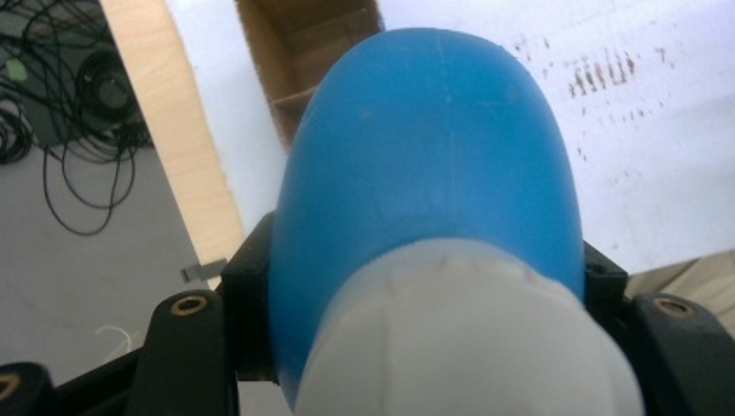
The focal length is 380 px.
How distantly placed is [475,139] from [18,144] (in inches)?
63.85

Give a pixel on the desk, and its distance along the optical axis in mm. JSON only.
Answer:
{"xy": [174, 130], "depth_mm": 484}

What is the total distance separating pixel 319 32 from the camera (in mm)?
429

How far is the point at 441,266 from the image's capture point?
6.5 cm

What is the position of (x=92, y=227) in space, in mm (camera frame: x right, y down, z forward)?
(-924, 65, 1252)

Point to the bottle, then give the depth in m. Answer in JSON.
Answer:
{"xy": [434, 163], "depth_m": 0.077}

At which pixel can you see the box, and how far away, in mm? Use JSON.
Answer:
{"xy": [304, 52], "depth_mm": 433}

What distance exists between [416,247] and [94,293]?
1571mm

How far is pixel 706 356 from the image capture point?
6.6 cm

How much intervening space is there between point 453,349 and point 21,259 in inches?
68.22

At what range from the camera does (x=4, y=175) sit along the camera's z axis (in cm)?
123.3

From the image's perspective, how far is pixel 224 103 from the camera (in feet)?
1.510

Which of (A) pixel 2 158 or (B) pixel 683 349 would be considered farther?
(A) pixel 2 158

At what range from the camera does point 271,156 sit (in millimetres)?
465

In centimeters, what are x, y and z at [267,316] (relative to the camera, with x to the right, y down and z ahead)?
(-2.4, 2.6, 8.9)

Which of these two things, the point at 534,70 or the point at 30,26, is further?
the point at 30,26

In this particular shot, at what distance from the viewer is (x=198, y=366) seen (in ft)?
0.211

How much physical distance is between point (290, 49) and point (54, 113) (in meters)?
1.171

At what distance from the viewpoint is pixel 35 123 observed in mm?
1184

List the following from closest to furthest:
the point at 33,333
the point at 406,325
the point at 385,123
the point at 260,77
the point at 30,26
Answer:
the point at 406,325 < the point at 385,123 < the point at 260,77 < the point at 30,26 < the point at 33,333
